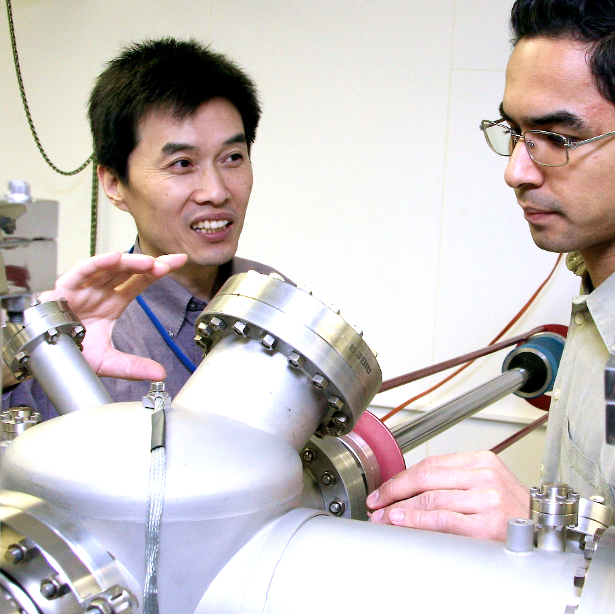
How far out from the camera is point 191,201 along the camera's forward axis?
1.40 m

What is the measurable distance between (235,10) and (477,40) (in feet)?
3.12

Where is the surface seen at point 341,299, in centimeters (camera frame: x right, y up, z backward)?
(13, 3, -268)

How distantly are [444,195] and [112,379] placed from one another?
162 cm

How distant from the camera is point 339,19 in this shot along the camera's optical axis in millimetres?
2551

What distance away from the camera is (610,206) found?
0.99 metres

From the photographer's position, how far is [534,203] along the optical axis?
40.9 inches

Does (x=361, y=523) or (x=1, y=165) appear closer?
(x=361, y=523)

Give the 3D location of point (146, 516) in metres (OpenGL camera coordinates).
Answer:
(-0.10, -0.14, -0.45)

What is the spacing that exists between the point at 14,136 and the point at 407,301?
1.94 metres

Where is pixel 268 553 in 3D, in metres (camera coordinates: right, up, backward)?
(-0.03, -0.17, -0.48)

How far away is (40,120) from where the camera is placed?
3047mm

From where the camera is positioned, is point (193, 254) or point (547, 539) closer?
point (547, 539)

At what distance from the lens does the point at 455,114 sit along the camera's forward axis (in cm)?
245

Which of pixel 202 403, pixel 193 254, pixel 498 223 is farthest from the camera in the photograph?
pixel 498 223

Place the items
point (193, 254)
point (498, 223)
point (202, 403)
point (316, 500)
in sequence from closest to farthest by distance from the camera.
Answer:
point (202, 403), point (316, 500), point (193, 254), point (498, 223)

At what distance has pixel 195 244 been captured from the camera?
1401mm

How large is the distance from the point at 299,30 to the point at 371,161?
580mm

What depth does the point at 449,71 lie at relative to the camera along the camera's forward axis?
2.44 meters

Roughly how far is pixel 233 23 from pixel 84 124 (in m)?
0.79

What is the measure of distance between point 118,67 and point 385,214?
133cm

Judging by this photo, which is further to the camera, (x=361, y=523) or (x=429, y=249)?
(x=429, y=249)

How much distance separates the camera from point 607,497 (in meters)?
0.95
